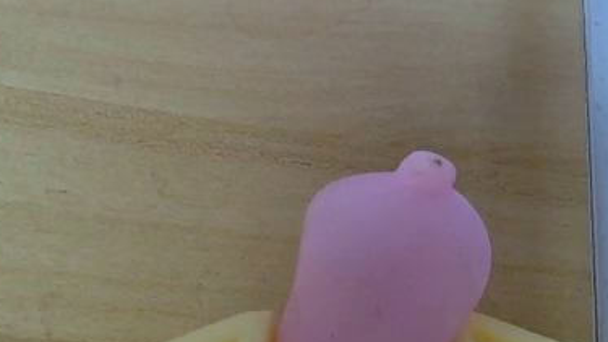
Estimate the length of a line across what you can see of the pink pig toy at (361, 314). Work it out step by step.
Actual span ≈ 2.1 cm
Edges: (289, 298), (457, 336)
Apparent span = √((457 − 289)² + (336 − 298)²) = 172 px
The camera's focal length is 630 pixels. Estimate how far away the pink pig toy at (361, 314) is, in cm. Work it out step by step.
Depth = focal length × actual span ÷ apparent span = 630 × 2.1 ÷ 172 = 7.7 cm
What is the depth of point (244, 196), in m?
0.120
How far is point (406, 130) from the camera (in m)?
0.129
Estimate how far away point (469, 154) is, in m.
0.128
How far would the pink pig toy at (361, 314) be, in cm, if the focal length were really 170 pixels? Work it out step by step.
Depth = focal length × actual span ÷ apparent span = 170 × 2.1 ÷ 172 = 2.1 cm
